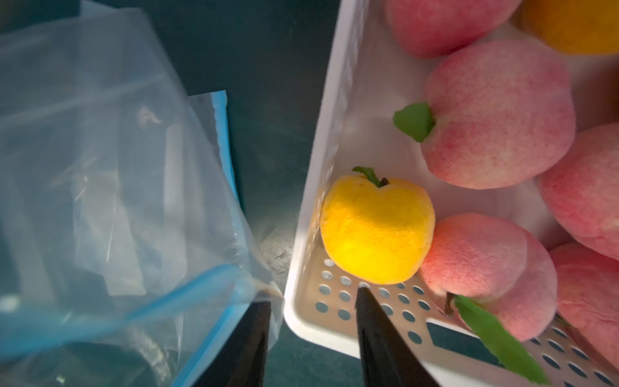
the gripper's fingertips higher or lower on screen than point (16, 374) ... higher
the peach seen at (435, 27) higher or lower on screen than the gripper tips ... higher
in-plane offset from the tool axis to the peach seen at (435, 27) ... 68 mm right and 106 mm up
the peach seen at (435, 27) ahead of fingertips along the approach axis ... 81 mm
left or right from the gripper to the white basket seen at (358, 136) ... right
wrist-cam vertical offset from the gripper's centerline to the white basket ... 39 mm up
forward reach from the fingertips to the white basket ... 115 mm
